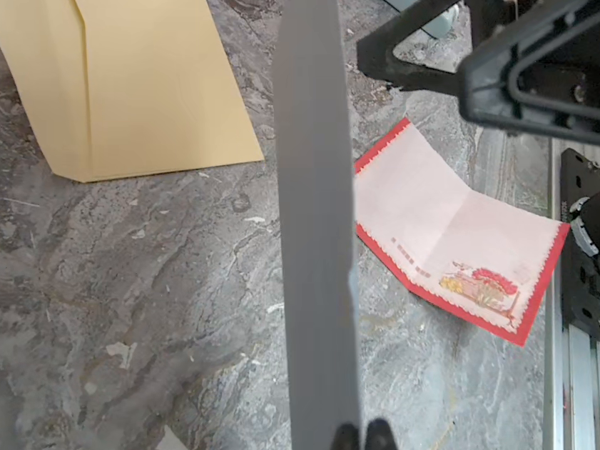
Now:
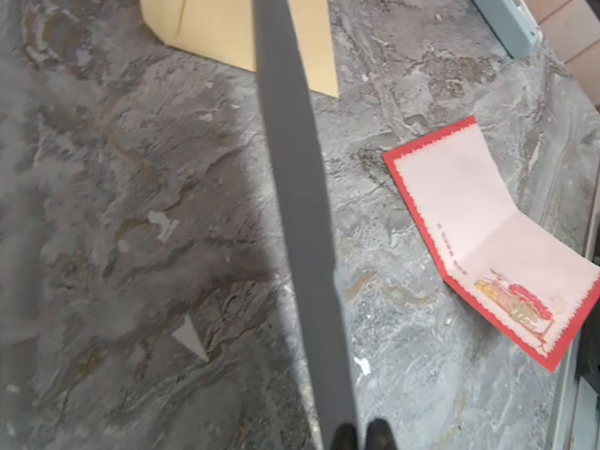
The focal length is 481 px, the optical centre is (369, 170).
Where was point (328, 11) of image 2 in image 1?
[235, 76]
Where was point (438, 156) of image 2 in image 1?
[378, 172]
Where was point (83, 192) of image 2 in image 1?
[40, 355]
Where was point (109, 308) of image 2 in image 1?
[91, 449]
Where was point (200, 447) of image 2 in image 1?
out of view
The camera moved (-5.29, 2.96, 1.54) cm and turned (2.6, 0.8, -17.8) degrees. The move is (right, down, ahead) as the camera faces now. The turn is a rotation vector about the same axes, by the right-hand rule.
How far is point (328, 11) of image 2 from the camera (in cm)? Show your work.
In image 1: (235, 76)
Lens distortion: small, but non-square pixels can throw off triangulation
Depth by eye ≈ 34.3 cm
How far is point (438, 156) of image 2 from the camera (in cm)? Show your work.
In image 1: (378, 172)
Lens distortion: small
With the camera's turn undone = (378, 172) rotated by (-2.6, -0.8, 17.8) degrees = (367, 195)
Disparity in x = 367 − 438 = -71 px
Pixels from centre = 367 − 369 = -2 px
Depth = (focal length × move right − pixels from centre × move ahead) / disparity = (481 × (-5.29) − (-2) × 1.54) / (-71) = (-2544.49 − (-3.08)) / (-71) = -2541.41 / (-71) = 35.8 cm
